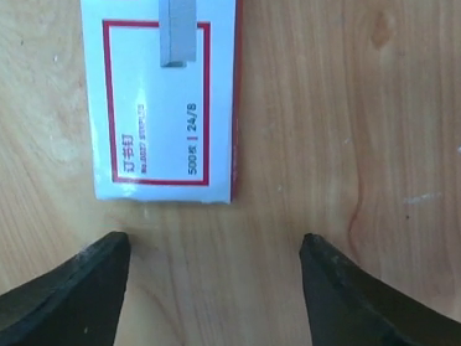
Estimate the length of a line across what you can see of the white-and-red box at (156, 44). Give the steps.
Real size ~ 3.9 cm
Opposite edges: (83, 44), (238, 44)
Size in the image = 238 - 83 = 155 px
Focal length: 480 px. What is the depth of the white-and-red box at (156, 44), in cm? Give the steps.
Depth = focal length * real size / size in the image = 480 * 3.9 / 155 = 12.1 cm
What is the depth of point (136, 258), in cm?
15.5
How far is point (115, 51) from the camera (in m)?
0.120
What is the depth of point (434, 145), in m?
0.138
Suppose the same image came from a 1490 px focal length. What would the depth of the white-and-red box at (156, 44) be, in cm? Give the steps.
Depth = focal length * real size / size in the image = 1490 * 3.9 / 155 = 37.5 cm
